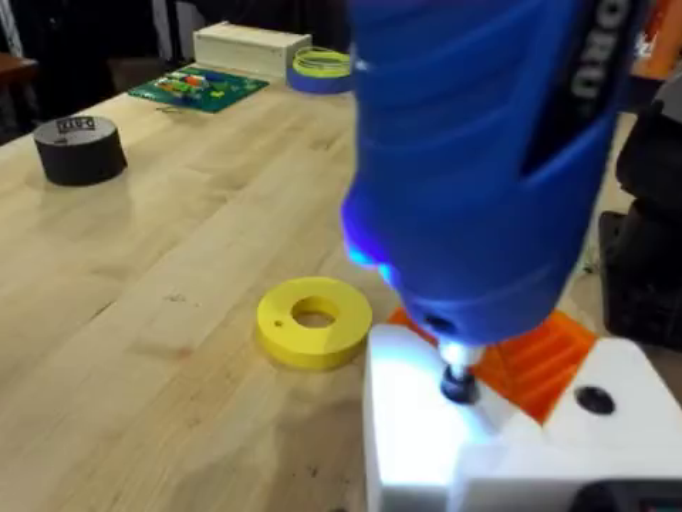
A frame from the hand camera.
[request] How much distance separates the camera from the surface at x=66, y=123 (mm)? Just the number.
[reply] 602
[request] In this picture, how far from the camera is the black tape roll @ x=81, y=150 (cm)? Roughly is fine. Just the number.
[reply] 55
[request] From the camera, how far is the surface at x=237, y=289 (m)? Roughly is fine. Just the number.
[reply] 0.44
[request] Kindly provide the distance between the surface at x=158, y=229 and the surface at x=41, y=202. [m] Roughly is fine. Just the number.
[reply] 0.14
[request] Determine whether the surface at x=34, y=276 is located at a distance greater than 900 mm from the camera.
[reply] No.
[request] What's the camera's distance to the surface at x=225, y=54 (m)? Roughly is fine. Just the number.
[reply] 0.94
